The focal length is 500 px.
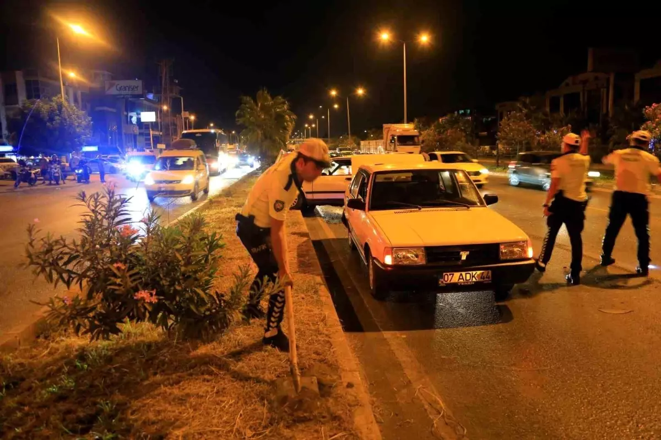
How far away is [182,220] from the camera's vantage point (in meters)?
4.14

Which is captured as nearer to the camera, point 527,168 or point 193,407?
point 193,407

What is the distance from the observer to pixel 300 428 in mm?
2910

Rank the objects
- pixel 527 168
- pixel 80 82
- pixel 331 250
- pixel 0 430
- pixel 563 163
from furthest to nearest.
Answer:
pixel 80 82 → pixel 527 168 → pixel 331 250 → pixel 563 163 → pixel 0 430

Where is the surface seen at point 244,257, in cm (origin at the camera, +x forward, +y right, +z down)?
(726, -125, 55)

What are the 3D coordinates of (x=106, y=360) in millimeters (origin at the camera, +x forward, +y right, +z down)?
(3662, -1636, 1024)

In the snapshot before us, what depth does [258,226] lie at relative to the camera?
383 cm

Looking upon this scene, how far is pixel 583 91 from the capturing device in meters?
48.7

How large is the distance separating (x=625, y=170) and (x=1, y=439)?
7.06 m

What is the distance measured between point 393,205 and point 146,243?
3703 millimetres

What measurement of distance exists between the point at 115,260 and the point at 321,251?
561 cm

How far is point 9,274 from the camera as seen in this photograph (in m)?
7.25

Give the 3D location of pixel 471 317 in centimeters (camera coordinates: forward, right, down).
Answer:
(537, 151, 104)

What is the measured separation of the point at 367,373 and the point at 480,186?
1667 centimetres

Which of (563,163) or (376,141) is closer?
(563,163)

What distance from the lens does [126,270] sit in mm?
3305

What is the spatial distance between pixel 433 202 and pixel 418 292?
57.1 inches

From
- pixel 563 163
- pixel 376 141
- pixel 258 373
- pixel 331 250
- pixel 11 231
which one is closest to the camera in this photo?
pixel 258 373

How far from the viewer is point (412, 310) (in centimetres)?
563

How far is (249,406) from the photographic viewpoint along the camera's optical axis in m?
3.11

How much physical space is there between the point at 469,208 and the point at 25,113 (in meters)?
39.5

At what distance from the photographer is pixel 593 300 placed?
5.81 metres

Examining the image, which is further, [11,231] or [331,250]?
[11,231]
